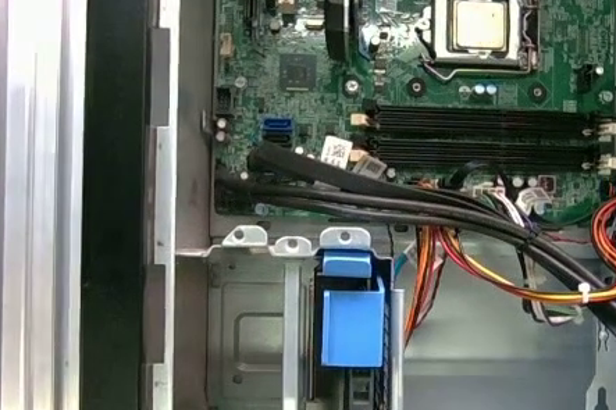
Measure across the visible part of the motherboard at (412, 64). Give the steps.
Physical size ≈ 24.3 cm
Endpoints: (217, 64), (615, 64)
Apparent size = 615 − 217 = 398 px
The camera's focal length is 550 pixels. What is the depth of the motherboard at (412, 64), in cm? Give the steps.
Distance = focal length × physical size / apparent size = 550 × 24.3 / 398 = 33.6 cm
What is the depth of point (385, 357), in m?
0.201
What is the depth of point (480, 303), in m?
0.351
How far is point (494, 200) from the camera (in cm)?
30.1
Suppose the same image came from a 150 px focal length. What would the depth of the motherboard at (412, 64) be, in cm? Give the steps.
Distance = focal length × physical size / apparent size = 150 × 24.3 / 398 = 9.2 cm
